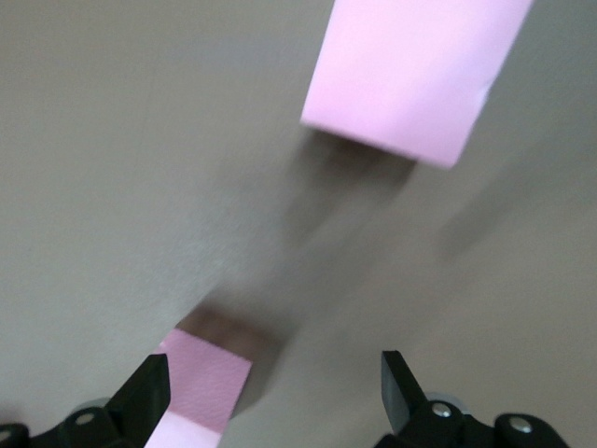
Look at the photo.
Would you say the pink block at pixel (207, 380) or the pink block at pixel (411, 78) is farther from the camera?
the pink block at pixel (207, 380)

